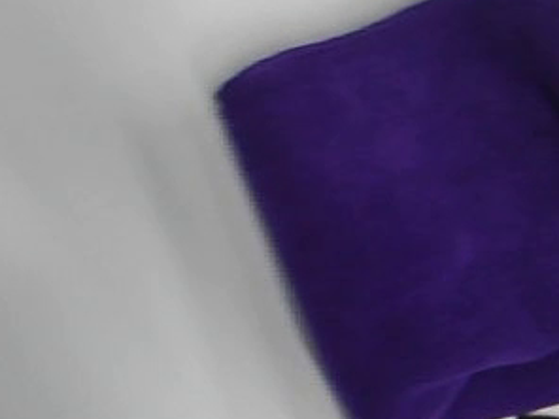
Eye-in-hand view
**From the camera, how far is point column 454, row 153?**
Close to 330mm.

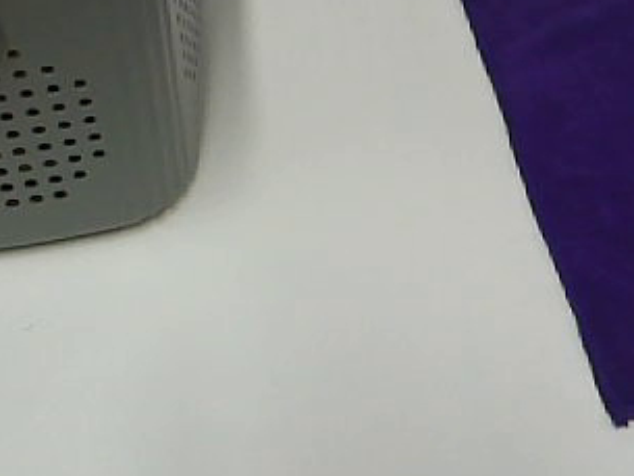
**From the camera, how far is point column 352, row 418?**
Close to 418mm.

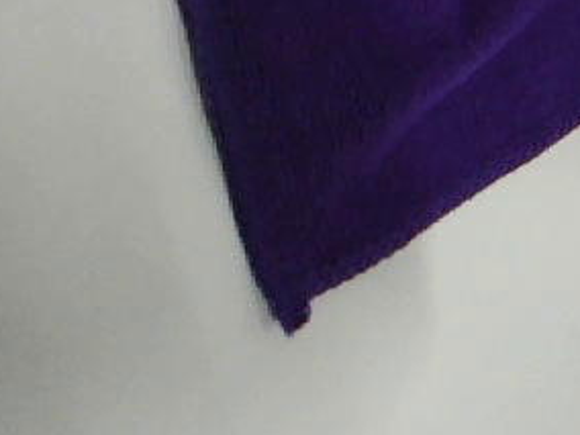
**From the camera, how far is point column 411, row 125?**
Close to 174mm.

